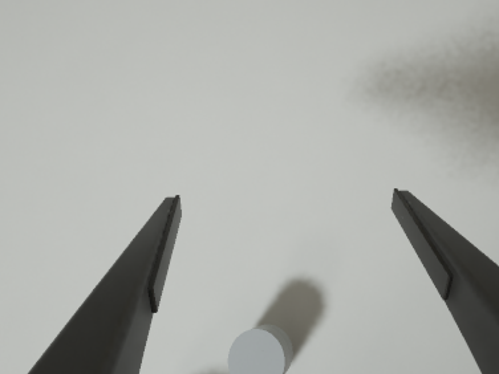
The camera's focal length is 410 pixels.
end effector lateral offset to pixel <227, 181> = left: 1 inch
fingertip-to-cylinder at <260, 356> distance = 3 inches
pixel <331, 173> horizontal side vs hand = right
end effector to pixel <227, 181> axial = 4 inches
